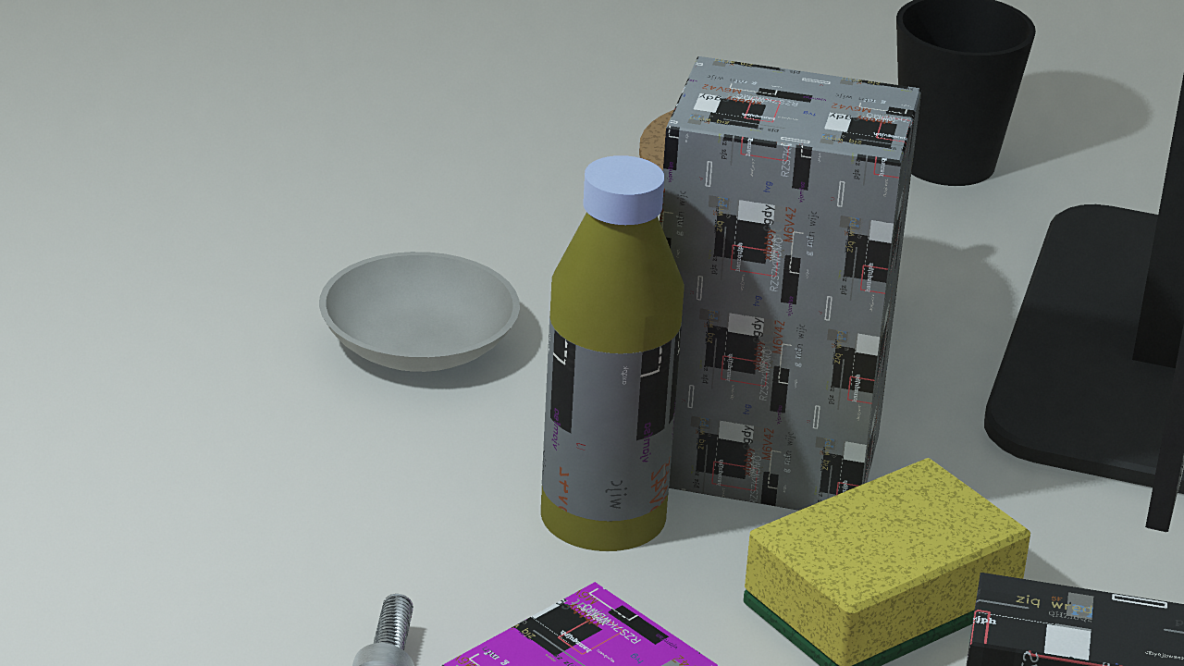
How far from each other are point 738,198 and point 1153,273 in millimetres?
232

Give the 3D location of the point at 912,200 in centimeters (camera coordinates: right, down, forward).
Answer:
(15.6, -6.5, 137.2)

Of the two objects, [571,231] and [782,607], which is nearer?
[782,607]

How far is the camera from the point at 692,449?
45.02 inches

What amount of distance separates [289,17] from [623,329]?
0.51 m

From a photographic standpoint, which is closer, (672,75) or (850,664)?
(850,664)

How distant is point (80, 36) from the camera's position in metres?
1.48

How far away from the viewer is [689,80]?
1103 millimetres

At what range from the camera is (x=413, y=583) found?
43.10 inches

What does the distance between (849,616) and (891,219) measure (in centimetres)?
15.2

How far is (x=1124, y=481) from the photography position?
1.18m

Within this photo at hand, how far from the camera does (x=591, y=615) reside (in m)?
1.03

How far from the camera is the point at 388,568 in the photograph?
3.616 ft

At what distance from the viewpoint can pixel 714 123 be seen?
42.25 inches

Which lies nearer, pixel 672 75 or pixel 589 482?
pixel 589 482

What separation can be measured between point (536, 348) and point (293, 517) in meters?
0.16

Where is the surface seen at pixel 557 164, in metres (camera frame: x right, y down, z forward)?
(-0.017, -0.083, 1.386)
